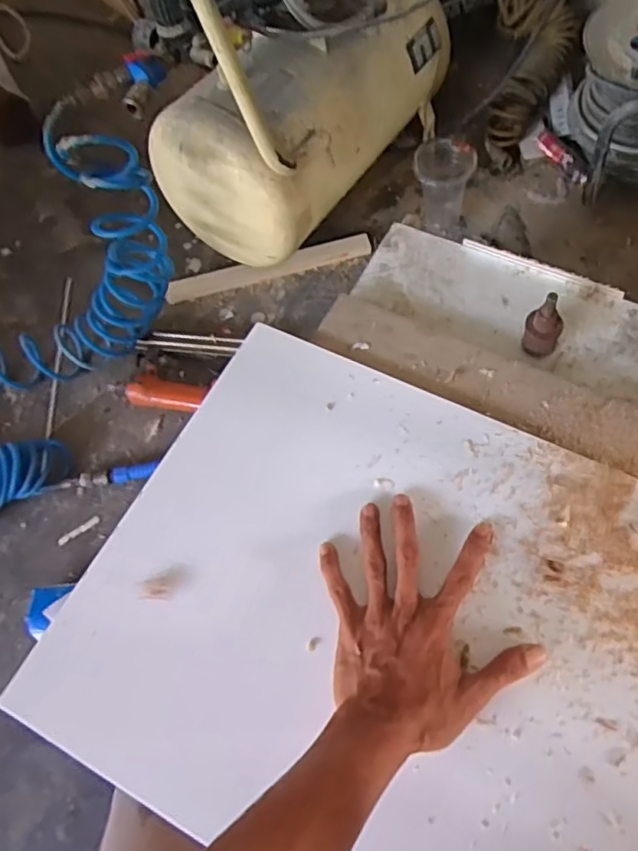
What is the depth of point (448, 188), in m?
0.89
